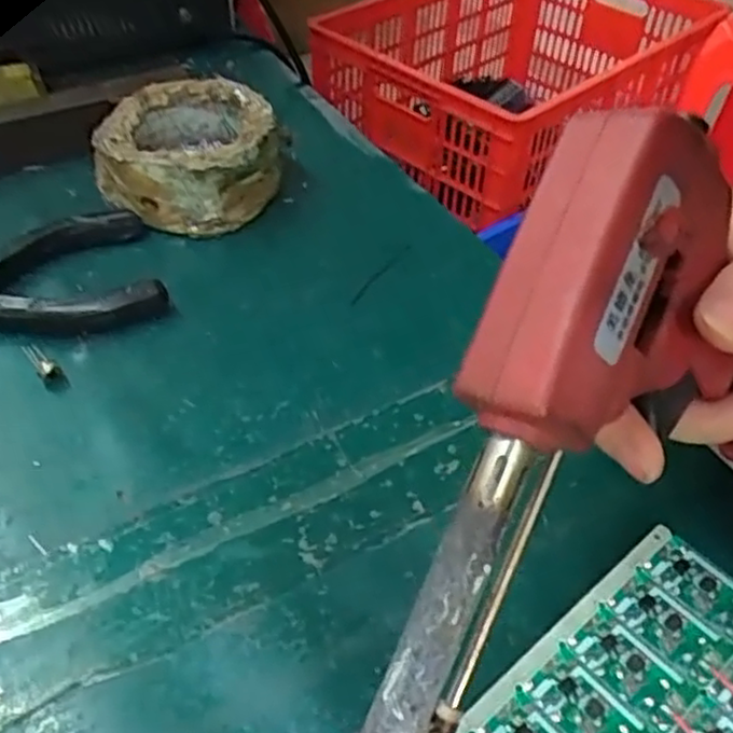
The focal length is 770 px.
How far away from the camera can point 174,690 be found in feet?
0.728

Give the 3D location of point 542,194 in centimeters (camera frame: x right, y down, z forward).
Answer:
(4.2, -4.1, 18.4)

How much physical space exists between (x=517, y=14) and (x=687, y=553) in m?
1.760

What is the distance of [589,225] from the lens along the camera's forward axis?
0.173 m

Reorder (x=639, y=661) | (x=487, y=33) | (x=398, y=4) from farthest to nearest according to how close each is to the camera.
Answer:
1. (x=487, y=33)
2. (x=398, y=4)
3. (x=639, y=661)

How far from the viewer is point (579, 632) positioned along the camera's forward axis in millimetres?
230

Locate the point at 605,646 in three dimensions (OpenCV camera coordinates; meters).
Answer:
(0.070, 0.082, 0.226)

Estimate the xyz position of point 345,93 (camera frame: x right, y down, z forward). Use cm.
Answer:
(-3.6, -47.4, 133.2)

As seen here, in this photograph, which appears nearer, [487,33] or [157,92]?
[157,92]

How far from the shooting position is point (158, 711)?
21.8cm

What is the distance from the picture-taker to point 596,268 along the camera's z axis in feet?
0.553

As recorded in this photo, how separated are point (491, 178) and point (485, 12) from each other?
718mm

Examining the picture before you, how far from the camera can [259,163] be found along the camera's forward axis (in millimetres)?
361

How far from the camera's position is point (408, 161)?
129.6 centimetres

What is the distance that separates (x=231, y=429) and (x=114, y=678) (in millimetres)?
96

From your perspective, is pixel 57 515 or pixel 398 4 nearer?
pixel 57 515

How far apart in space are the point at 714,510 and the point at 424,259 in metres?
0.165

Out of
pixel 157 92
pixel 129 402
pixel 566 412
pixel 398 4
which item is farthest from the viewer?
pixel 398 4

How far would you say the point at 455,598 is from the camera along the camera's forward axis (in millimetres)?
168

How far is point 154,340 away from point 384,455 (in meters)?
0.110

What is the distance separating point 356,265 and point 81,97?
0.164 metres

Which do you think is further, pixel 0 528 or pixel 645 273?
pixel 0 528

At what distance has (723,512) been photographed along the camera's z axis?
0.926 feet
